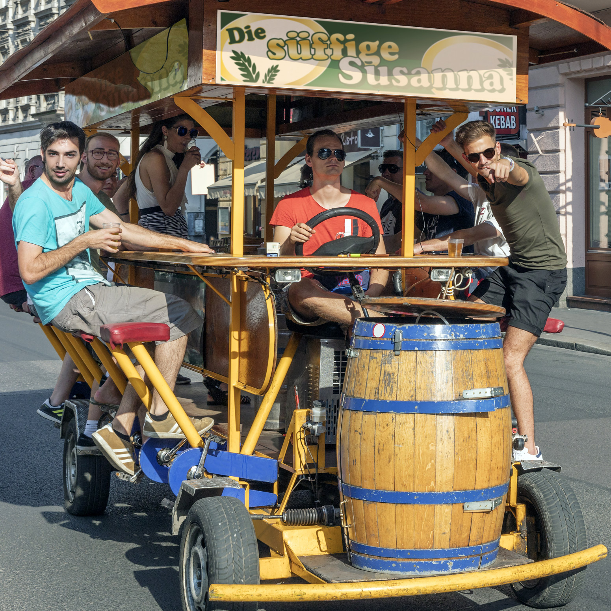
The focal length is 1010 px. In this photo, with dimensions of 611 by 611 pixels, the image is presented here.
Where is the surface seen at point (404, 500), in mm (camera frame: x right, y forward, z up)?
(357, 3649, -702)

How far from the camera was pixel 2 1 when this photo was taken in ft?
150

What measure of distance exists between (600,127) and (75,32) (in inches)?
535

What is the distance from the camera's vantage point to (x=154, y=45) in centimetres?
513

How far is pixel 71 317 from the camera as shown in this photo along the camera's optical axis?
5137 mm

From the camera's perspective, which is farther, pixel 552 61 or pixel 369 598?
pixel 552 61

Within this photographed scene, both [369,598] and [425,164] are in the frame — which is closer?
[369,598]

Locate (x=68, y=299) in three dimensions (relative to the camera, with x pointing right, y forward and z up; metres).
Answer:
(-1.19, 5.14, 0.03)

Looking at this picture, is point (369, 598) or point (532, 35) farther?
point (532, 35)

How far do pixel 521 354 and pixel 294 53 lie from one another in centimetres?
194

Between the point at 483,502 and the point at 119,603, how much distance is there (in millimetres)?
1688

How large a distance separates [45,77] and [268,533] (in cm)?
411

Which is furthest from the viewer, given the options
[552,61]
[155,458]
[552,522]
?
[552,61]

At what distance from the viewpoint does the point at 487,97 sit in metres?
4.87

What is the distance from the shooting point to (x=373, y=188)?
636 centimetres

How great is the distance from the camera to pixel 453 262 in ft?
15.2

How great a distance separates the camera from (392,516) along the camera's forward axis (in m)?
3.68

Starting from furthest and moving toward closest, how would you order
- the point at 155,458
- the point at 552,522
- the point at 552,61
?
1. the point at 552,61
2. the point at 155,458
3. the point at 552,522

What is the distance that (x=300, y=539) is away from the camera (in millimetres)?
3952

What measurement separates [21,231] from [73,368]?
1849mm

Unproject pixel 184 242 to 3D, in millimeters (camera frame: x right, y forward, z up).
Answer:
(-580, 4887, 306)

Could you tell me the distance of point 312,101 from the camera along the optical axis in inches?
259

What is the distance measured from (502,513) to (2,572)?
95.7 inches
